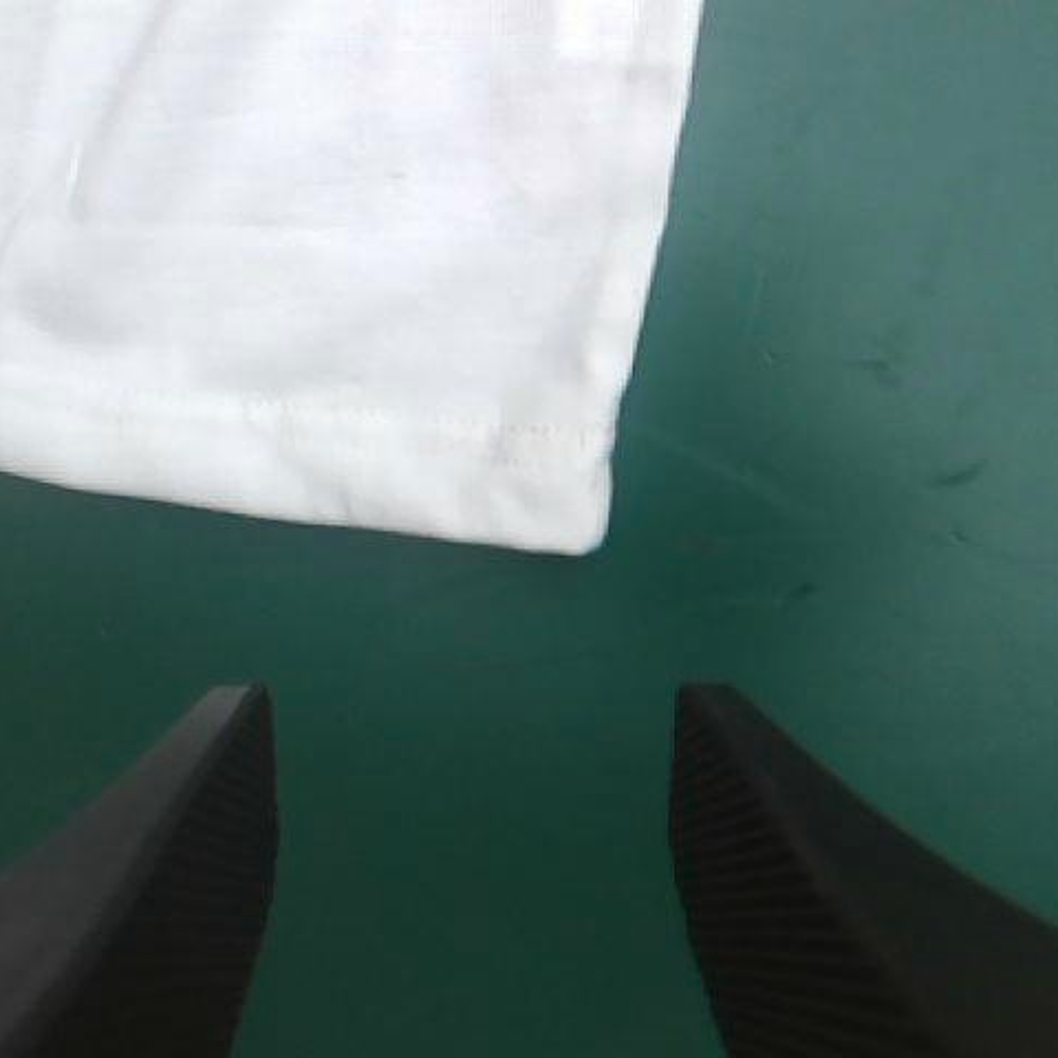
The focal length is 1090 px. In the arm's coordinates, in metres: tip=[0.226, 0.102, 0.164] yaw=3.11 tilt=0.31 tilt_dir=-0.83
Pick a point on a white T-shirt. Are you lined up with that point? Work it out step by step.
White T-shirt: at (281, 258)
Where the gripper would land: (558, 589)
Offset right in the image ≈ -0.054 m
Offset up in the image ≈ 0.060 m
Image right, in the arm's axes = (cos(yaw), sin(yaw)) = (cos(3.11), sin(3.11)) = (-1.000, 0.032)
Image up, in the arm's axes = (-sin(yaw), cos(yaw)) = (-0.032, -1.000)
Move = offset right * image right + offset up * image up = -0.054 * (-1.000, 0.032) + 0.060 * (-0.032, -1.000) = (0.052, -0.062) m
Target = tip + move = (0.226, 0.102) + (0.052, -0.062) = (0.278, 0.040) m
Length of the move = sqrt(0.052^2 + (-0.062)^2) = 0.081 m
Lined up (within 0.02 m)? 0.081 >= 0.02, so no
